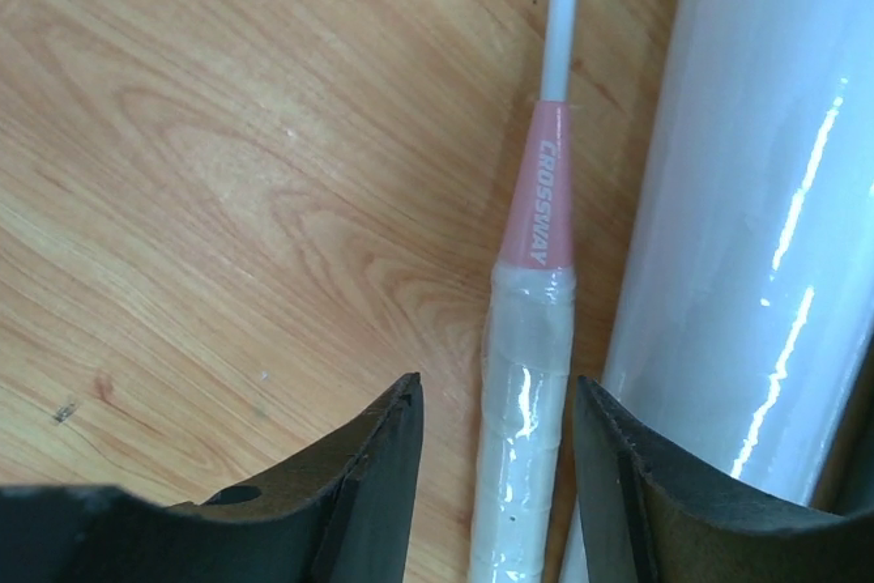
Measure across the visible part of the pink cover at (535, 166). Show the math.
True size ≈ 4.1 cm
Opposite edges: (535, 109), (535, 268)
Apparent size = 268 - 109 = 159 px
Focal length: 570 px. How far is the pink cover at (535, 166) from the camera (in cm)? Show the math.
Depth = focal length * true size / apparent size = 570 * 4.1 / 159 = 14.7 cm
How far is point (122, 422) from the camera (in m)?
0.17
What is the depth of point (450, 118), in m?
0.16
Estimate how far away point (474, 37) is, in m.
0.15
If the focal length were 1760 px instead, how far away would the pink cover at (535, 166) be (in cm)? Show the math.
Depth = focal length * true size / apparent size = 1760 * 4.1 / 159 = 45.4 cm
